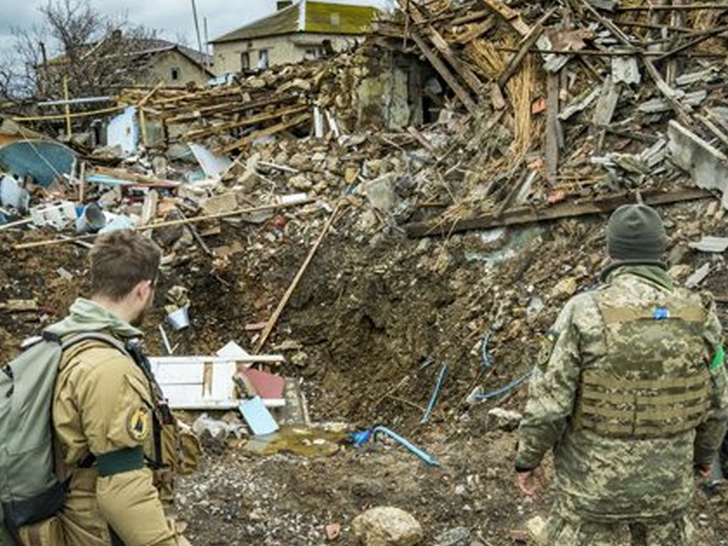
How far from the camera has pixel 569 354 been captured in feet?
7.82

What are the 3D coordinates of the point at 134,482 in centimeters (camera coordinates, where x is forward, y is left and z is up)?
(181, 60, -55)

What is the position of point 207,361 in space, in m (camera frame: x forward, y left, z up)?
(7.04, 1.61, -0.90)

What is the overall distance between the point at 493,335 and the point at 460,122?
15.7 feet

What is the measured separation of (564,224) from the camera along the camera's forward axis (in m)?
6.94

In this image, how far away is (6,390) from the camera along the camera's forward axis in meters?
1.87

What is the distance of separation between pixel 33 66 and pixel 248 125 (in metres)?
14.8

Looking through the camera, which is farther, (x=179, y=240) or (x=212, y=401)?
(x=179, y=240)

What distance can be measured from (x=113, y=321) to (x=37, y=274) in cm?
827

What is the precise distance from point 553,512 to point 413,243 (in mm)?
5828

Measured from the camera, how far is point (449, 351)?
6753 millimetres

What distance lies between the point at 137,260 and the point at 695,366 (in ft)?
6.32

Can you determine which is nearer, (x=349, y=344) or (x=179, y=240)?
(x=349, y=344)

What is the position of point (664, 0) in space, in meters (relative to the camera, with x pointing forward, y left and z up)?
(9.21, -4.22, 3.82)

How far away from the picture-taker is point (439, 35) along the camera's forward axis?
10.8m

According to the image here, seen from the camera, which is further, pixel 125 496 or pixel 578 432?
pixel 578 432

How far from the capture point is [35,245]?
380 inches

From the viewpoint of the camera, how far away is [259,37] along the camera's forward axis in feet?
129

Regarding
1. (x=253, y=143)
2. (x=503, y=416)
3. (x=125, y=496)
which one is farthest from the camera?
(x=253, y=143)

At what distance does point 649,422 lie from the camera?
2.38m

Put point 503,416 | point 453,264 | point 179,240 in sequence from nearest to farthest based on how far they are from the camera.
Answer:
point 503,416 → point 453,264 → point 179,240

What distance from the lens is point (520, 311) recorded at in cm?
638

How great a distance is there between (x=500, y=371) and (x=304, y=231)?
463cm
